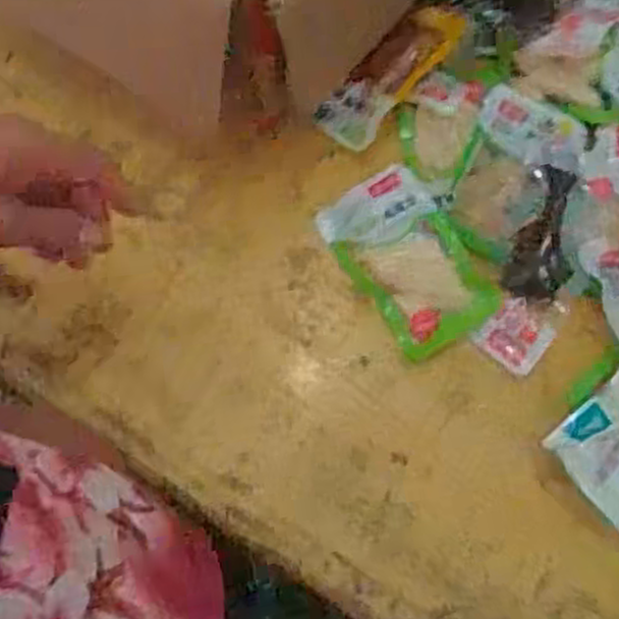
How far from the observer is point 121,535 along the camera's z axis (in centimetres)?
47.0

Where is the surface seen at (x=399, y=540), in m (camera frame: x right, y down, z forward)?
(0.059, 0.148, 0.539)

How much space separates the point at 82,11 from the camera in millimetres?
574

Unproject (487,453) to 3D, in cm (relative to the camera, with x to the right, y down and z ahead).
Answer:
(11.9, 9.6, 54.6)

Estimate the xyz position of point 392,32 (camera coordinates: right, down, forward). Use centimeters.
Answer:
(6.5, -22.0, 62.5)

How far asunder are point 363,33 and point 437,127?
93 millimetres

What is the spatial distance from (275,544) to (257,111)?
0.309m

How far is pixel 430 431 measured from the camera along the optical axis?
0.558 meters

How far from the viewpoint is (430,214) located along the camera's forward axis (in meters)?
0.588

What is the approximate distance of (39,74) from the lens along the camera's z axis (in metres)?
0.598

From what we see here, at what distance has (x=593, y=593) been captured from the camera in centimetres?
52.1

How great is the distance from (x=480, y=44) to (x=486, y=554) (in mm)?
386

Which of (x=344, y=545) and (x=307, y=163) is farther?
(x=307, y=163)

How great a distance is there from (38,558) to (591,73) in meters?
0.475

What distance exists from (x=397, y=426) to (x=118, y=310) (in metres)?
0.214

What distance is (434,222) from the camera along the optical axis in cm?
58.5

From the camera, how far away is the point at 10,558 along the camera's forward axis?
0.382 metres

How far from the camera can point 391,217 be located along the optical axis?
59.0 cm

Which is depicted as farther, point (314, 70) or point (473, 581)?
point (314, 70)

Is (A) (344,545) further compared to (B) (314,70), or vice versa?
(B) (314,70)

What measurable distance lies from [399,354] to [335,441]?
73 mm
